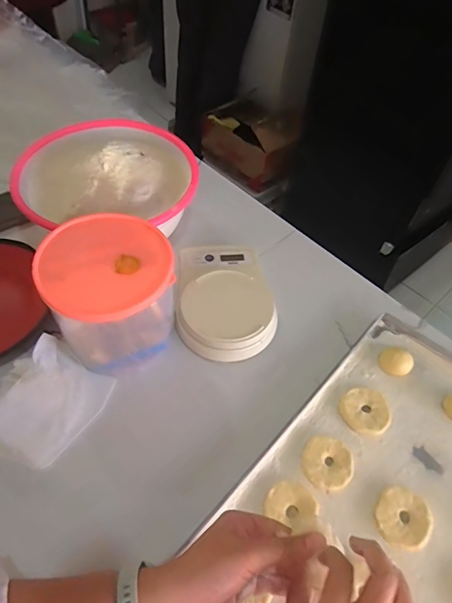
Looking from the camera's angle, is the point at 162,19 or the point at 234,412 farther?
the point at 162,19

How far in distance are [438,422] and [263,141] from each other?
1274mm

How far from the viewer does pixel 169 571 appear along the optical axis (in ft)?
1.056

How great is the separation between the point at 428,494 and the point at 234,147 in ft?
4.583

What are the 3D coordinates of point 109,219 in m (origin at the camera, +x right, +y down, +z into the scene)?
(-0.137, -0.096, 0.499)

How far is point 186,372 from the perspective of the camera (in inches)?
21.61

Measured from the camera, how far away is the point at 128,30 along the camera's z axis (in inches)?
88.16

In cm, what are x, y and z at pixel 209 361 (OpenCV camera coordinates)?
(-2.2, 7.9, 55.7)

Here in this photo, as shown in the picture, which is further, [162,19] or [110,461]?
[162,19]

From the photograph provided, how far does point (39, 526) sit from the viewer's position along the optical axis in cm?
44.3

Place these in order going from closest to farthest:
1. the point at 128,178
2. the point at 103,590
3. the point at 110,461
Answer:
the point at 103,590
the point at 110,461
the point at 128,178

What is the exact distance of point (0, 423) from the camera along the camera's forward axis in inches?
17.98

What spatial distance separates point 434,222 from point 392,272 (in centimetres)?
21.4

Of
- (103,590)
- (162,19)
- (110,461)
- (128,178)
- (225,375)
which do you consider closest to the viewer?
(103,590)

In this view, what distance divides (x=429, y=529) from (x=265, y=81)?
1645mm

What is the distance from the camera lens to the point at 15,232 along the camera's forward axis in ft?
2.246

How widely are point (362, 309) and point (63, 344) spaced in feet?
1.391

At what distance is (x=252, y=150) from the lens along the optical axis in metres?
1.598

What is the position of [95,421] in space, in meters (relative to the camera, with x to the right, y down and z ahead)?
(-0.155, 0.143, 0.506)

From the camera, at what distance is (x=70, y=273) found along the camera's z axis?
18.30 inches

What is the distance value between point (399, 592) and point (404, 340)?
359 millimetres

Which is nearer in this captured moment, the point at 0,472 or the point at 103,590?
the point at 103,590

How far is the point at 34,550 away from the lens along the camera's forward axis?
1.417ft
